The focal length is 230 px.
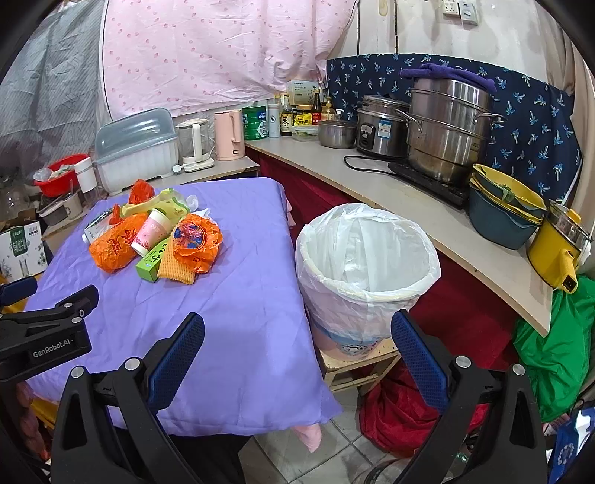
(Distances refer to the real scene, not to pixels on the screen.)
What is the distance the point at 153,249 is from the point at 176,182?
1.811ft

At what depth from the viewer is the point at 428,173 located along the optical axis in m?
0.58

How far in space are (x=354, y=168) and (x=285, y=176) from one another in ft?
1.14

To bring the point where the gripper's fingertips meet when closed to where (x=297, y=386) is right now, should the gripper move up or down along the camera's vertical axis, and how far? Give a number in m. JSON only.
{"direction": "down", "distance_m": 0.125}

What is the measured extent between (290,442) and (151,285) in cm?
79.7

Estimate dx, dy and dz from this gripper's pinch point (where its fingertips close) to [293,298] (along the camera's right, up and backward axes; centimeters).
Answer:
(-0.9, -3.8, -22.0)

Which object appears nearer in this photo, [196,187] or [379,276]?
[379,276]

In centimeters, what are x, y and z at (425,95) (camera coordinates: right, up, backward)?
(35.3, 43.4, -46.5)

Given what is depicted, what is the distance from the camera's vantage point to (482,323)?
0.41m

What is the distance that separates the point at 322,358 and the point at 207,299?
31.1 centimetres

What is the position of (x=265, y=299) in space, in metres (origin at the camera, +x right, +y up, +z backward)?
(-0.051, -0.074, -0.342)

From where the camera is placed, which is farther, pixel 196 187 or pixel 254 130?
pixel 254 130

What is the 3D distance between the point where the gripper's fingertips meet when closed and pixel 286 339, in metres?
0.18

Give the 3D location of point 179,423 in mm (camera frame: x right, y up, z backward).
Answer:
(-137, -198, -181)

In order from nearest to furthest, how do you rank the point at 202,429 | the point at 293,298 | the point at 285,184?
the point at 202,429 → the point at 293,298 → the point at 285,184

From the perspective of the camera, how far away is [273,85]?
1087 mm

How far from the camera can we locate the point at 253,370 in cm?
25.1

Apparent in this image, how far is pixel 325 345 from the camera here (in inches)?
19.30

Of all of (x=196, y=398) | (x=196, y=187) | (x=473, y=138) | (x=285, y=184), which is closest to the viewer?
(x=196, y=398)

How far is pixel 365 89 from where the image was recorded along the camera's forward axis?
1.00 metres

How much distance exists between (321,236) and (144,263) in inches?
13.53

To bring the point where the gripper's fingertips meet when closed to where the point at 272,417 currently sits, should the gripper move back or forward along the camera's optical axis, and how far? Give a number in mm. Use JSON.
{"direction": "forward", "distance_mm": 78}

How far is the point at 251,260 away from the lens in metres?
0.41

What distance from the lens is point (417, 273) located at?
416 millimetres

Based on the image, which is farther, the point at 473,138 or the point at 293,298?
the point at 473,138

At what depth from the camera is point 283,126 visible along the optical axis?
3.751 ft

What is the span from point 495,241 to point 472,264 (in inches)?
6.44
